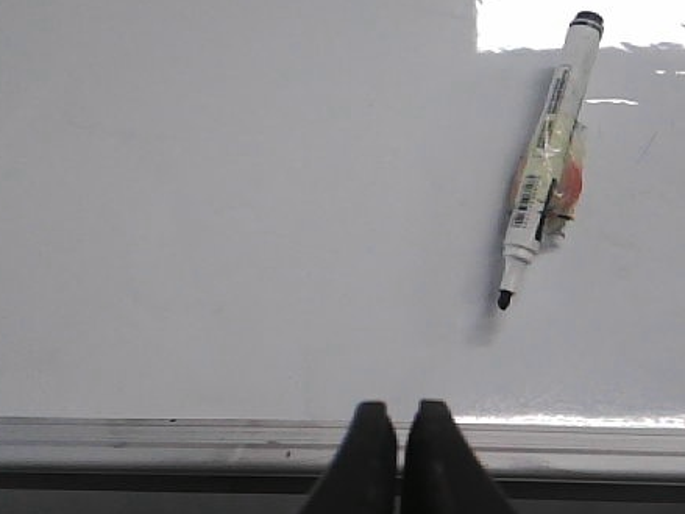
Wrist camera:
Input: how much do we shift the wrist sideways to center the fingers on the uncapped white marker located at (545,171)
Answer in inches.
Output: Right by 2.5in
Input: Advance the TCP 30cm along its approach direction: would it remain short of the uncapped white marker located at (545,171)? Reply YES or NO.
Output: NO
